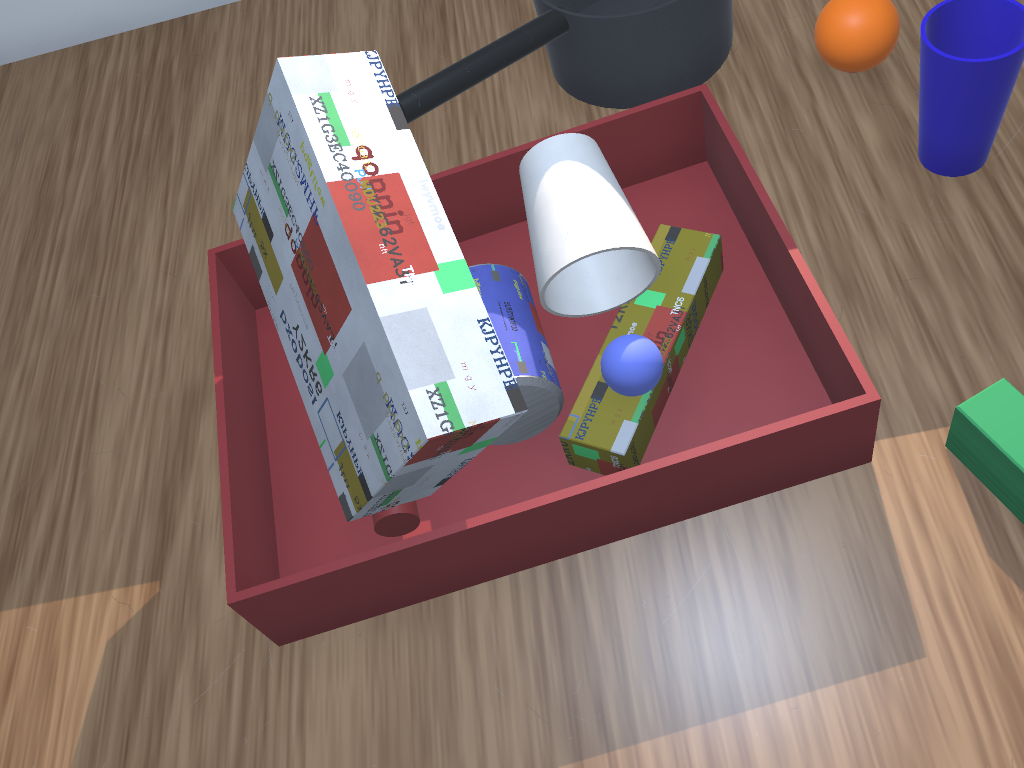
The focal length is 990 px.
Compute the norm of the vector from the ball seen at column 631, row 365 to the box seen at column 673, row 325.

They're about 7.0 cm apart.

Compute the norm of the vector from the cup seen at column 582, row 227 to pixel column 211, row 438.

They're about 33.5 cm apart.

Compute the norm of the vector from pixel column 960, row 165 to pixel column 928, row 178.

They're about 2.4 cm apart.

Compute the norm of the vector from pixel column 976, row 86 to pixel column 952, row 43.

They're about 6.2 cm apart.

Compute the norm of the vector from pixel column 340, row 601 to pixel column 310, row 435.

They're about 15.8 cm apart.

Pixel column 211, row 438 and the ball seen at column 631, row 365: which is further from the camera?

pixel column 211, row 438

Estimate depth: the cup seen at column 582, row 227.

It's about 62.7 cm away.

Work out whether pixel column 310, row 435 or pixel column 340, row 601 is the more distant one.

Farther: pixel column 310, row 435

